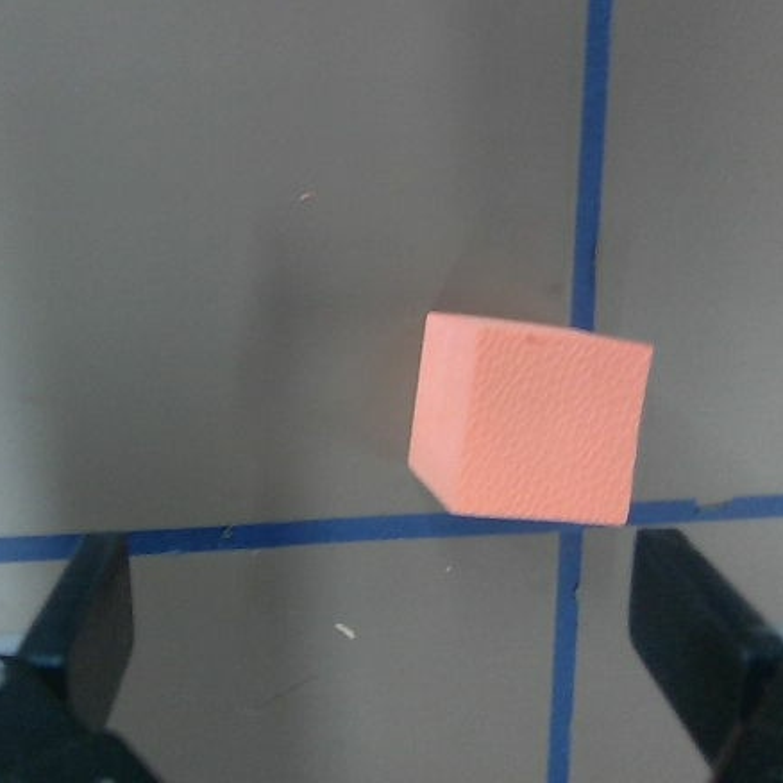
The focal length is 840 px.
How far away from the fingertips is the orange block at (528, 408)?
12.4 centimeters
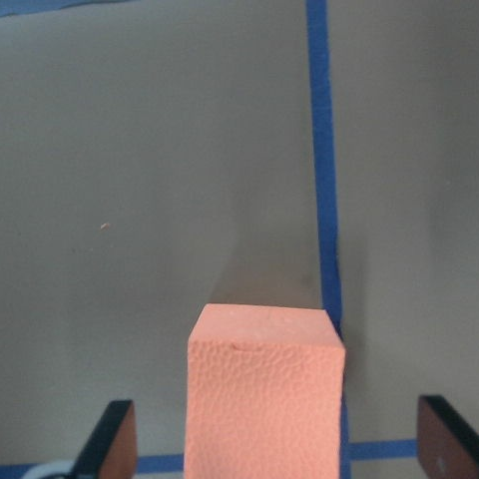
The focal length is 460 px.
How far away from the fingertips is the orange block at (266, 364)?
1.5 centimeters
